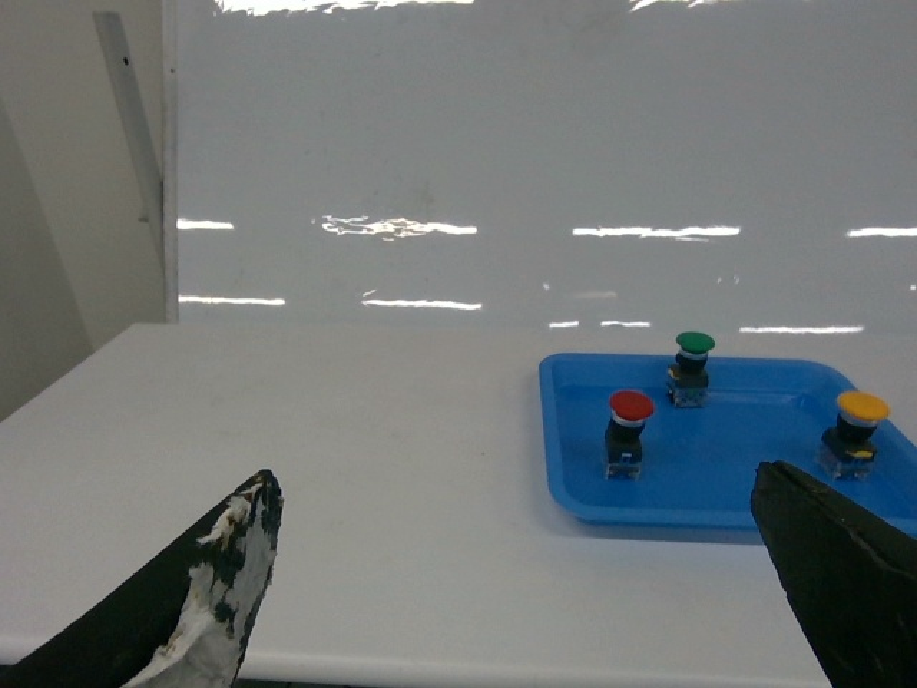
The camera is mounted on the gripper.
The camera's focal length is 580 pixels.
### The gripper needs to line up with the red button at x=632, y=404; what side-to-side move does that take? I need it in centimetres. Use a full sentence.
Lining my fingers up with the red button at x=632, y=404 takes a sideways move of 13.0 centimetres right.

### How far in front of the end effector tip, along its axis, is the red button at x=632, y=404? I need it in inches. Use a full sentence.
Measured along the approach axis, the fingertips are short of the red button at x=632, y=404 by 12.7 inches.

